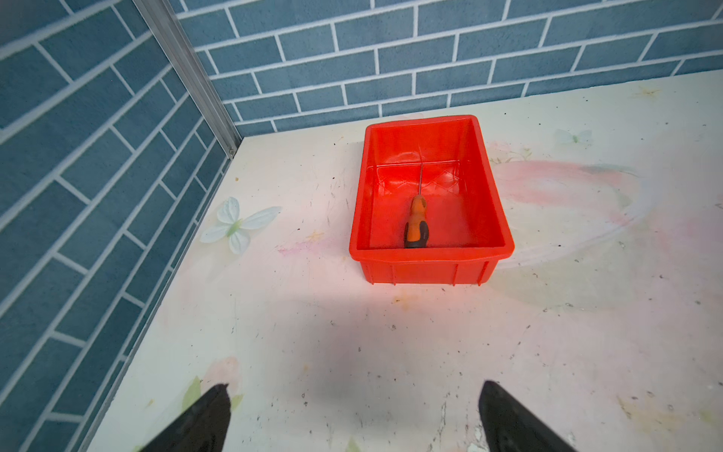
1. What is the depth value of the surface at column 133, row 129 in cm? Answer in a sentence.
It's about 34.9 centimeters away.
2. Quick one: depth of the surface at column 399, row 390 in cm? Tell me briefly.
Around 21.0 centimeters.
3. Compute the depth of the bin at column 429, row 255 in camera coordinates. Measure in cm. Tell me briefly. If something is missing from the image, reply "missing".
21.2 centimeters or so.
